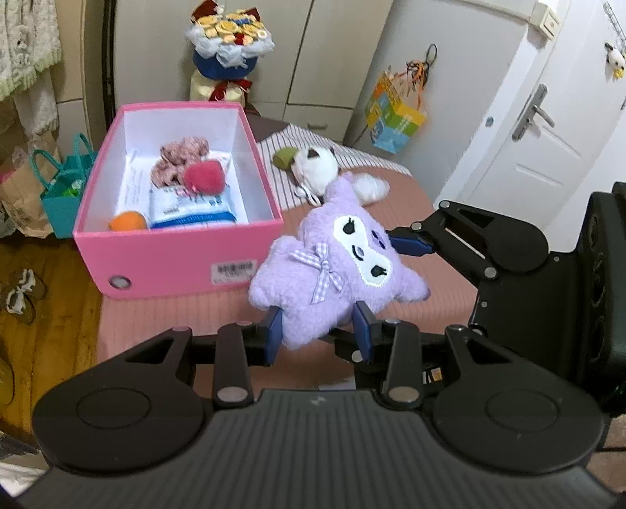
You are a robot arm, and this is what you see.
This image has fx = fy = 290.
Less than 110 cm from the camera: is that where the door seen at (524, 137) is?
Yes.

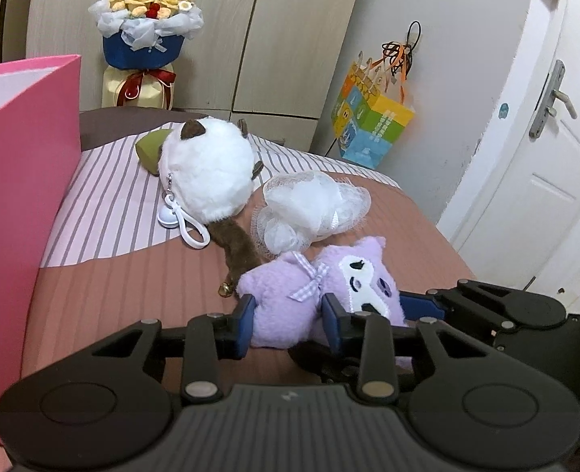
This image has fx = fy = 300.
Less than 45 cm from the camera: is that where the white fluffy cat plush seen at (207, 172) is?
Yes.

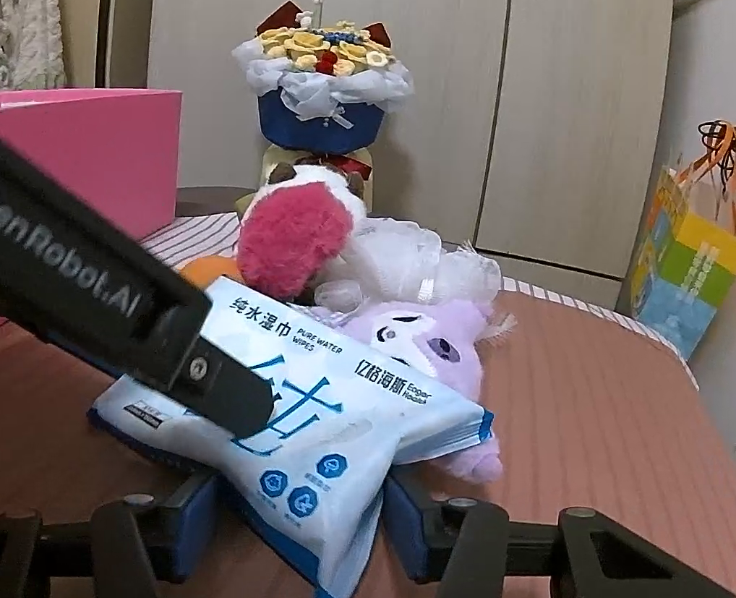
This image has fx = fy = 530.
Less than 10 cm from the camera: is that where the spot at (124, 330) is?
Yes.

